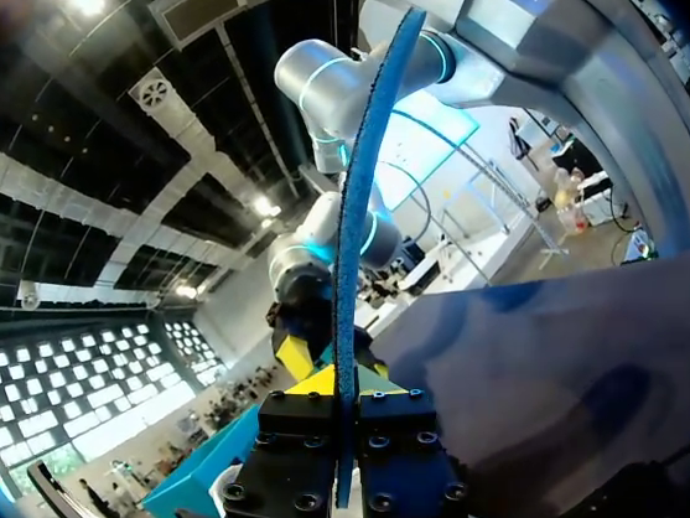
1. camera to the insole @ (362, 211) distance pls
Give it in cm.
7.1 cm
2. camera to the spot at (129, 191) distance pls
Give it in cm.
355.7 cm
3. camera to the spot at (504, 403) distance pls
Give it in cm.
20.5 cm
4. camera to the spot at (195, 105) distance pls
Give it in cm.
351.4 cm
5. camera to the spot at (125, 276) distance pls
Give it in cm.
481.4 cm
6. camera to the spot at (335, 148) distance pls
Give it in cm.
58.9 cm
